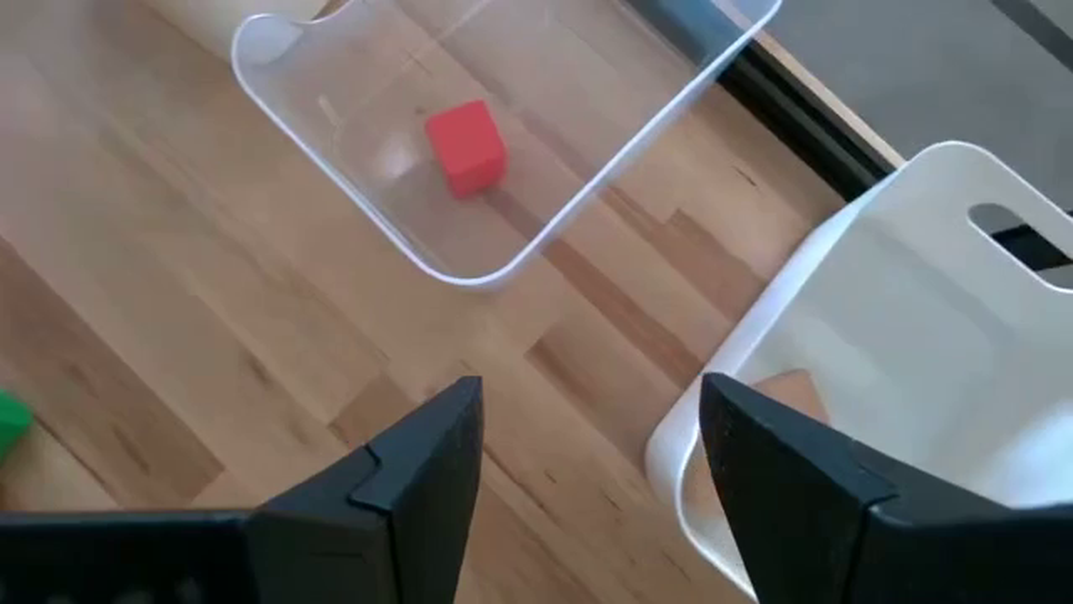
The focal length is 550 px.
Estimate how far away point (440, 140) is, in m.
0.25
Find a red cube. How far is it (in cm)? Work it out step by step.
Location: (463, 145)
Opposite edges: (452, 108), (486, 188)
Apparent span = sqrt((486 - 452)^2 + (188 - 108)^2) = 87 px
Actual span ≈ 4.2 cm
Depth = focal length * actual span / apparent span = 550 * 4.2 / 87 = 26.6 cm
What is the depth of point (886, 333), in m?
0.29
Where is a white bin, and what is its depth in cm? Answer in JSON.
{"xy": [906, 338], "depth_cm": 28.6}
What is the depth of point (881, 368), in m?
0.28
